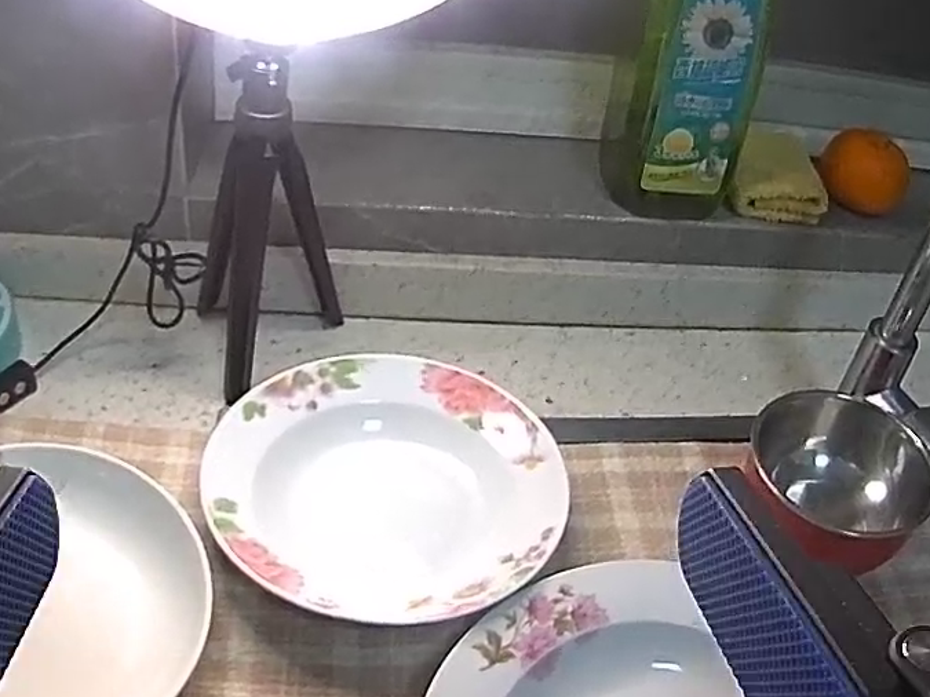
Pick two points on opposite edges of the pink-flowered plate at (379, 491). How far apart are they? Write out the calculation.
Real size ≈ 17.8 cm
Edge pixels: (201, 490), (566, 490)
Size in the image = 566 - 201 = 365 px
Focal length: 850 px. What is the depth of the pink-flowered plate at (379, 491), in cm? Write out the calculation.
Distance = focal length · real size / size in the image = 850 · 17.8 / 365 = 41.5 cm
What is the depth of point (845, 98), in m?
0.681
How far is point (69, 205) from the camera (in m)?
0.571
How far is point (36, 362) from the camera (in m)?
0.541
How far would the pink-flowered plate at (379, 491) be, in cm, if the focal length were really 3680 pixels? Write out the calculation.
Distance = focal length · real size / size in the image = 3680 · 17.8 / 365 = 179.5 cm
